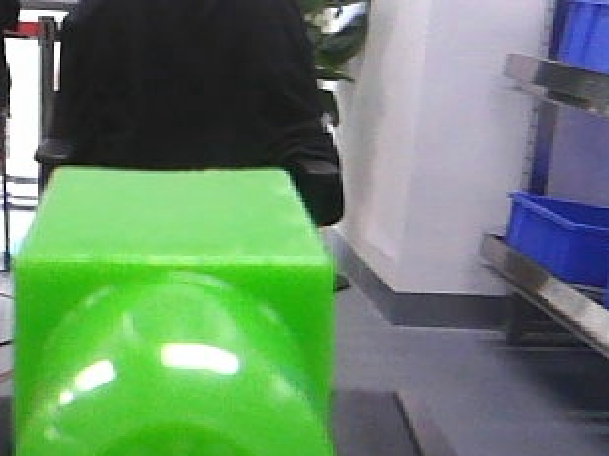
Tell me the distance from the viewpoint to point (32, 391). Approx. 8.8 cm.
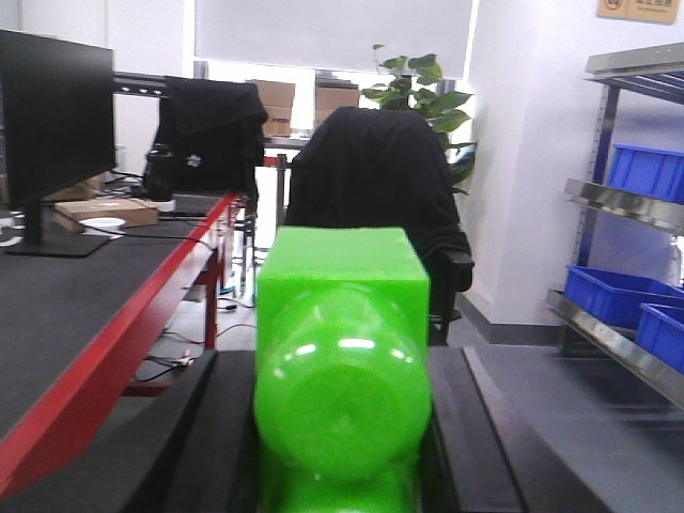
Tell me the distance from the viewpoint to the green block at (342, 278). Approx. 9.4 cm.
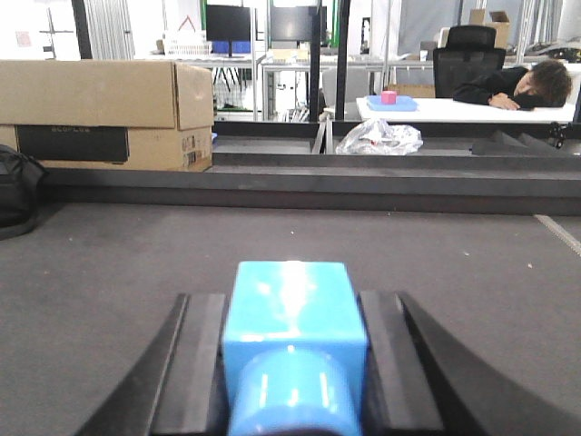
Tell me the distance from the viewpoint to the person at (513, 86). Approx. 226.8 cm.
